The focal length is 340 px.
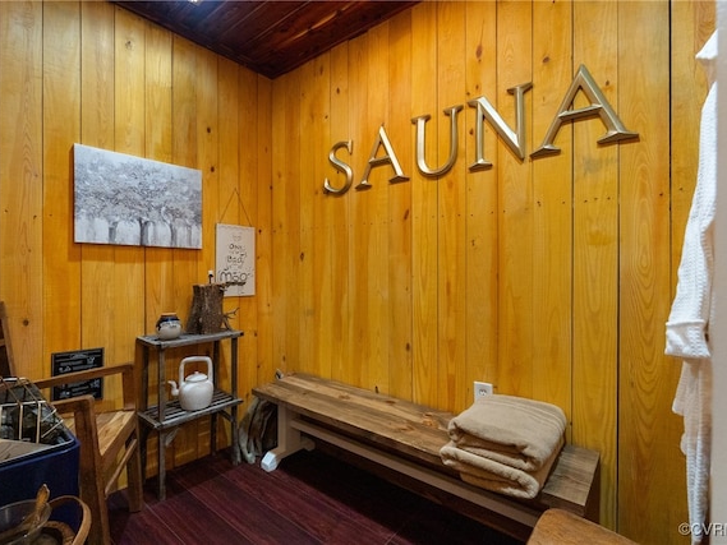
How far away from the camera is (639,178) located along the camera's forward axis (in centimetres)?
123

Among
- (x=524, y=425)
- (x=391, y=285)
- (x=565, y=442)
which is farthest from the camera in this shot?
(x=391, y=285)

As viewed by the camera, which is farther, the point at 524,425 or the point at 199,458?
the point at 199,458

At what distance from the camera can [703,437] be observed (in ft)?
2.41

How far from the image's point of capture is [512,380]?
1.47 meters

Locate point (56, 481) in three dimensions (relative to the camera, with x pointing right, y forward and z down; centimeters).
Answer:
(-76, 79, 52)

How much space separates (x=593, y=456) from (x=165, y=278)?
84.1 inches

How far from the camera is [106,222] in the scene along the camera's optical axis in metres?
1.61

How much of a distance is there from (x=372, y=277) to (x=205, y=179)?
1177mm

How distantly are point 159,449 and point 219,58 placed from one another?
2276 millimetres

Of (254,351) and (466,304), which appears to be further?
(254,351)

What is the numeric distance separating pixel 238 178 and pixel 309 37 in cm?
95

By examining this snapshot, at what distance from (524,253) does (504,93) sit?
70 centimetres

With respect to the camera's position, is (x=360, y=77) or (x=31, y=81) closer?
(x=31, y=81)

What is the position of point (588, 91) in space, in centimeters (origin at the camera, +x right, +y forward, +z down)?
(84, 130, -68)

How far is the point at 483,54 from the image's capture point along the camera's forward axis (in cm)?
152

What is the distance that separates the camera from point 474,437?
116 centimetres

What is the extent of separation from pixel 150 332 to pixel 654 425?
2.26 m

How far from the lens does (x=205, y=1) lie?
170 cm

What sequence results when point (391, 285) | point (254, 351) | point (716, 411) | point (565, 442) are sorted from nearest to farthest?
1. point (716, 411)
2. point (565, 442)
3. point (391, 285)
4. point (254, 351)

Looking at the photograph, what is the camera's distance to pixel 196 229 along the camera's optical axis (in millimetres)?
1936

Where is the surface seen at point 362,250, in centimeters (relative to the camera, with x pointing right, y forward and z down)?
(-1, 193, -13)

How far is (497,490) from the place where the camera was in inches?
43.0
